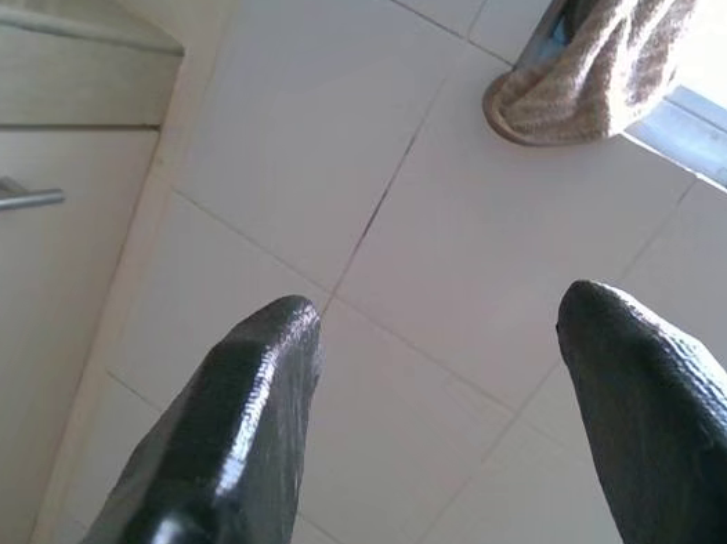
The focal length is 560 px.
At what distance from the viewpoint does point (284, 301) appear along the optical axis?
9.6 cm

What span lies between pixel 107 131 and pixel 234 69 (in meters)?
0.121

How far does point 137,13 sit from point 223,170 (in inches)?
6.40

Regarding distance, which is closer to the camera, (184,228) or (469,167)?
(469,167)

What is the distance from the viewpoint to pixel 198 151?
0.537 m

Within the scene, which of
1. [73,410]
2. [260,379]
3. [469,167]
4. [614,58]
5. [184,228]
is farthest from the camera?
[73,410]

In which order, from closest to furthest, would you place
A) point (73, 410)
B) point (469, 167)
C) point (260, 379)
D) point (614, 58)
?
point (260, 379)
point (614, 58)
point (469, 167)
point (73, 410)

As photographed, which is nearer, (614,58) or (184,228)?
(614,58)

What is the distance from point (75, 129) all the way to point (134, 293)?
0.733 ft

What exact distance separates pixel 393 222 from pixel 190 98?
0.740ft

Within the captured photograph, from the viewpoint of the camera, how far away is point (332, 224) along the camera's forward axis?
1.627ft

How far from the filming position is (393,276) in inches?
19.06

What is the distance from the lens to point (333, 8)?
45.4cm

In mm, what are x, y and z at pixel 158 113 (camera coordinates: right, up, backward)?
(-181, 140, -502)

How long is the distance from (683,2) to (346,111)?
26.0 centimetres

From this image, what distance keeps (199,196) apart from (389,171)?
0.198 meters

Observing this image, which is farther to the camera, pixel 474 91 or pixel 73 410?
pixel 73 410

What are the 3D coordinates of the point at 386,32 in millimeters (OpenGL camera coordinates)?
(18, 190, -440)

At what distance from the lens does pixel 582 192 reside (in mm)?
406

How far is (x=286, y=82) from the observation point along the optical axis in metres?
0.485

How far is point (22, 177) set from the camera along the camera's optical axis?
1.383 ft

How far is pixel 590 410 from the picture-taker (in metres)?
0.087

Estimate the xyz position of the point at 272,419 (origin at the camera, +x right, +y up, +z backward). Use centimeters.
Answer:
(-1.1, -1.8, -6.8)
